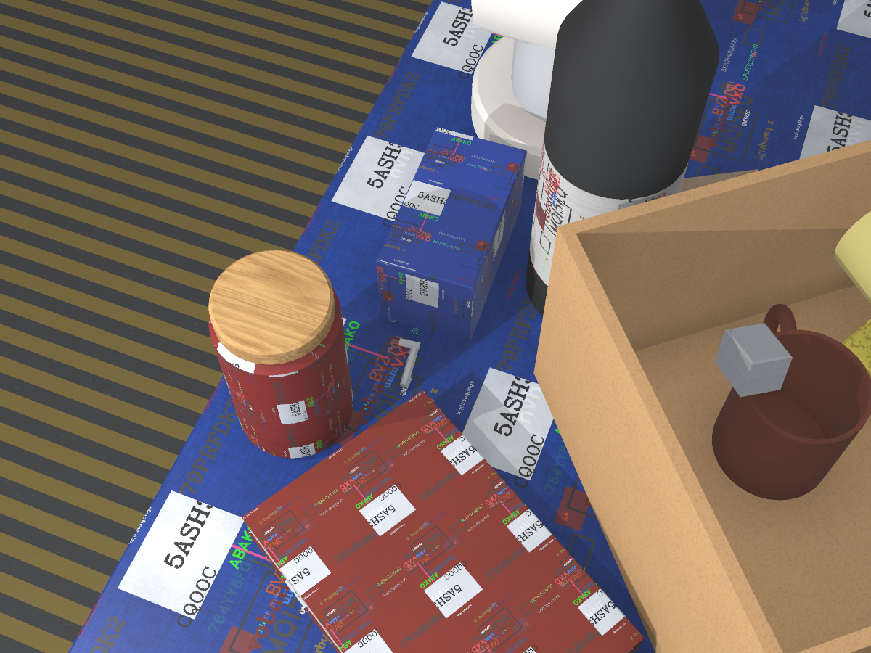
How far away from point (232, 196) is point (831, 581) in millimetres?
1168

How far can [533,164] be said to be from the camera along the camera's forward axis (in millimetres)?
828

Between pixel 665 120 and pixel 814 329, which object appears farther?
pixel 814 329

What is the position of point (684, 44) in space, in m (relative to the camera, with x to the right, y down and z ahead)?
(0.127, -0.144, 0.564)

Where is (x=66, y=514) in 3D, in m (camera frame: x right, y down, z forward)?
(-0.465, 0.236, 1.392)

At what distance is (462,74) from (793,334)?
1.207 ft

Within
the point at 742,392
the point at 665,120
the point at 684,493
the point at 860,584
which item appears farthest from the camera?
the point at 860,584

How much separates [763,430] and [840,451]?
5.3 cm

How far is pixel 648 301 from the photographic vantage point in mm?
709

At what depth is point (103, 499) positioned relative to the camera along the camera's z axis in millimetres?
1402

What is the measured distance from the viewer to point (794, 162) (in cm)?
63.8

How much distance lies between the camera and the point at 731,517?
2.304 feet

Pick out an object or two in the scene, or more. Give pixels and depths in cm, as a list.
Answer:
- jar [282, 352]: 61.0 cm
- block [753, 360]: 62.1 cm

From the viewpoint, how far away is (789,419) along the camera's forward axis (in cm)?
73.4

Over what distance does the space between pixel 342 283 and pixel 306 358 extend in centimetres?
17.9

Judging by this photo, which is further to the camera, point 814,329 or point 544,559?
point 814,329

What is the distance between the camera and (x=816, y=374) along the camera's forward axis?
2.304 feet

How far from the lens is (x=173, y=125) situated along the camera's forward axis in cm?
172.3
